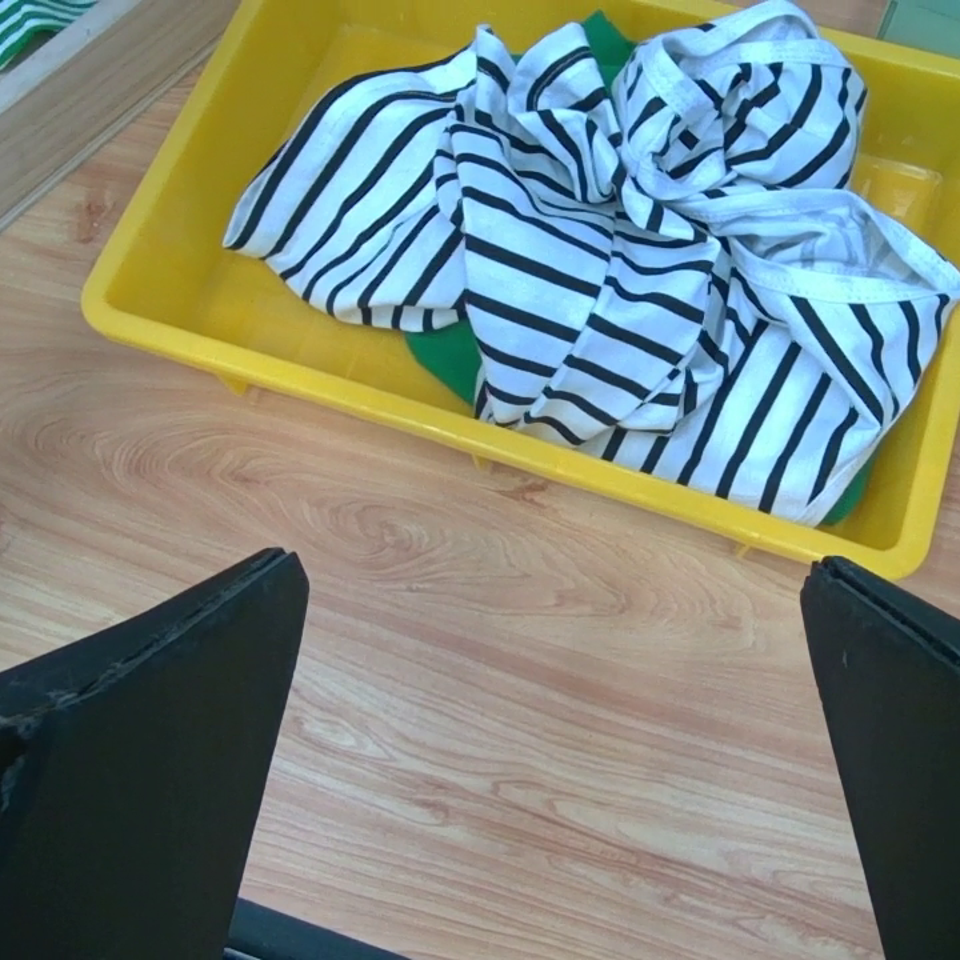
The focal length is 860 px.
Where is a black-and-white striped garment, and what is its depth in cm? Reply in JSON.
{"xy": [704, 308], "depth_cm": 33.8}
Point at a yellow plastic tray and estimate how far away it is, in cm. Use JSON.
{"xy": [188, 302], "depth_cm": 42.6}
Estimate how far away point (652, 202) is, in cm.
33.3
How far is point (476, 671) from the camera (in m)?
0.383
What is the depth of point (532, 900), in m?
0.355
